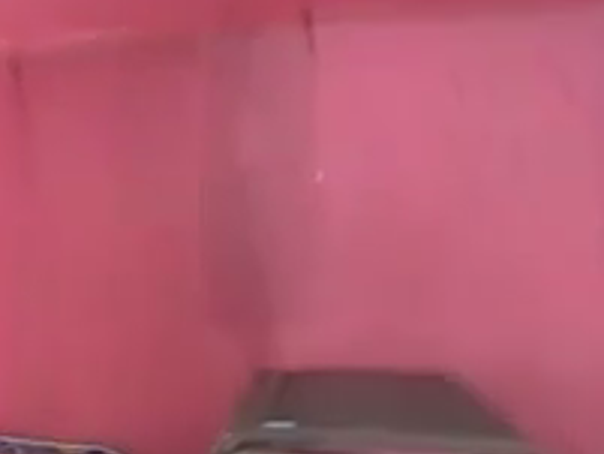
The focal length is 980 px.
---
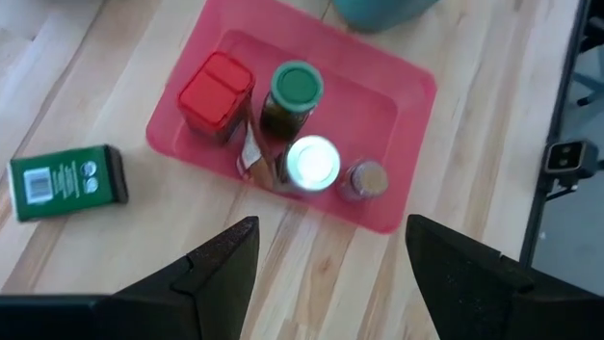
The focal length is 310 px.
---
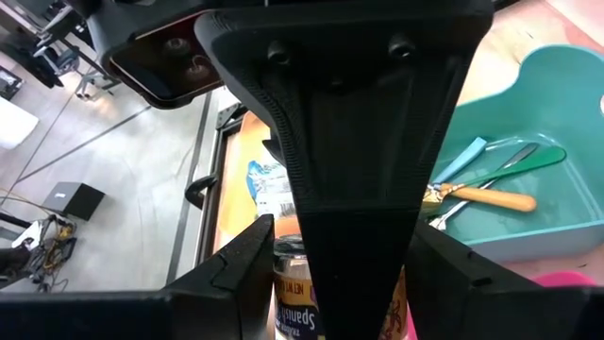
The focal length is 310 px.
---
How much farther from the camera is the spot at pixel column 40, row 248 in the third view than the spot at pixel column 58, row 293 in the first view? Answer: 2.432 m
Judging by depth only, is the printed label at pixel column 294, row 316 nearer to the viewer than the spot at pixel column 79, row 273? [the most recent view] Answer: yes
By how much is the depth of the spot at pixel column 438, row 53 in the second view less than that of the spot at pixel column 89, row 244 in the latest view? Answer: 2.080 m
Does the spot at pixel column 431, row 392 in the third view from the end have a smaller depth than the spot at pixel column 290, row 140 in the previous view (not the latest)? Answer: yes
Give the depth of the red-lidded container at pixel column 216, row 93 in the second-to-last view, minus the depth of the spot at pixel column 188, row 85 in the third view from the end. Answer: 0.085 m
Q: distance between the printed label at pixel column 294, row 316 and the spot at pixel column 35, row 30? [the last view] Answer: 4.880 m
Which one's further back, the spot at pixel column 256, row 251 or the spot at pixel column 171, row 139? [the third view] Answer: the spot at pixel column 171, row 139
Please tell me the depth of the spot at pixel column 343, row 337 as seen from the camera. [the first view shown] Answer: 0.186 m
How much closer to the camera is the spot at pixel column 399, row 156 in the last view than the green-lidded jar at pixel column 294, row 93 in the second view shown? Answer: 0.191 m
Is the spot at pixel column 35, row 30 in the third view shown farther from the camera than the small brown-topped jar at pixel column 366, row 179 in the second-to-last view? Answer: yes
